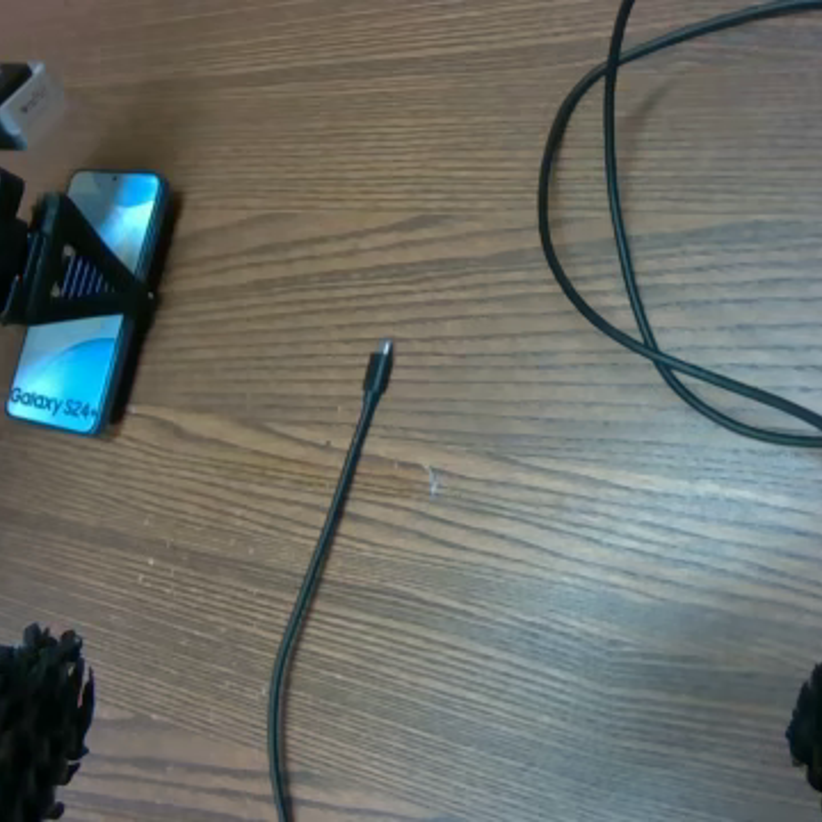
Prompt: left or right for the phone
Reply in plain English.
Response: To grasp the phone, the jaws have to slide left.

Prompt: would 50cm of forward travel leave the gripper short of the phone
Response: no

